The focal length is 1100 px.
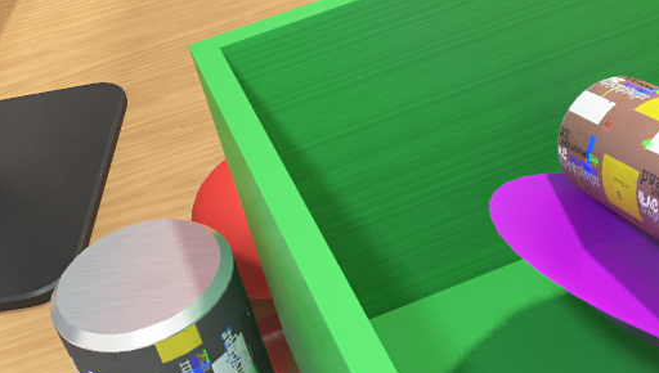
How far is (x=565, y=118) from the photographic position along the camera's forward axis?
18.00 inches

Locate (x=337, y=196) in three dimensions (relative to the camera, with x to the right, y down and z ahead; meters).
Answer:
(0.004, 0.004, 0.492)

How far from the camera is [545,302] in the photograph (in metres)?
0.522

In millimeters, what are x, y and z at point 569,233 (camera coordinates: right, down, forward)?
(97, 19, 442)

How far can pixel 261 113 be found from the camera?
0.457m

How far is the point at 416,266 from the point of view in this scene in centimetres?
52.9

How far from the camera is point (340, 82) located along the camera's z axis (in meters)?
0.461

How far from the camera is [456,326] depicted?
1.712 ft

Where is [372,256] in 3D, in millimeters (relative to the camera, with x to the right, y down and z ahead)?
(20, 33, 517)

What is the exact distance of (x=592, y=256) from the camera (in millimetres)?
433

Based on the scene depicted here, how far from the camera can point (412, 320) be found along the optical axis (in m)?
0.531

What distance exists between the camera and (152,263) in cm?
43.4
